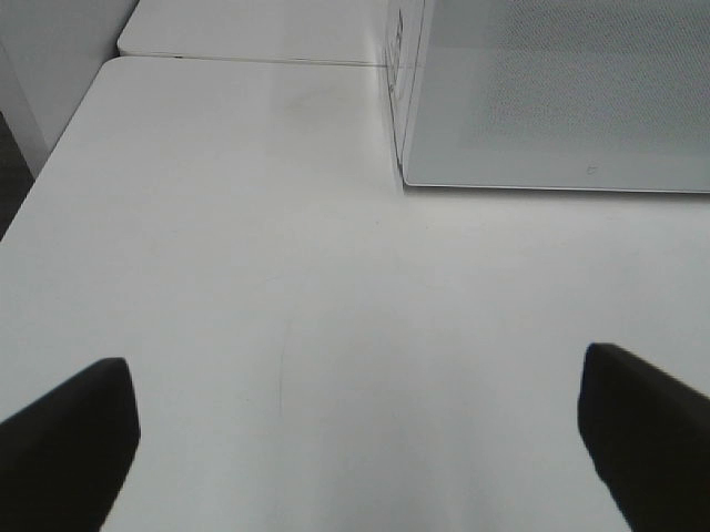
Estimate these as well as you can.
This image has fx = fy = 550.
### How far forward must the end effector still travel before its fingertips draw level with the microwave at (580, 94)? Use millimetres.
about 364 mm

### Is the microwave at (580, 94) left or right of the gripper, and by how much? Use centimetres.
right by 19.3 cm

